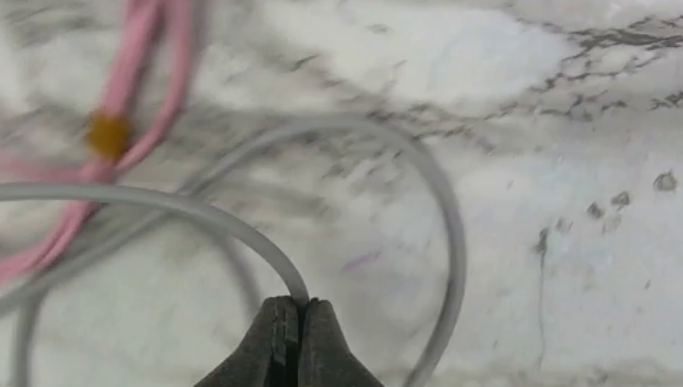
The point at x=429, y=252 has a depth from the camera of 0.17 m.
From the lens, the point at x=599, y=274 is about 0.18 m away.
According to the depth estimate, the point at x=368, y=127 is 0.17 m from the camera.
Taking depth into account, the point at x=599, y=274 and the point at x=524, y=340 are 0.03 m apart.
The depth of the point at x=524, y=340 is 0.18 m.
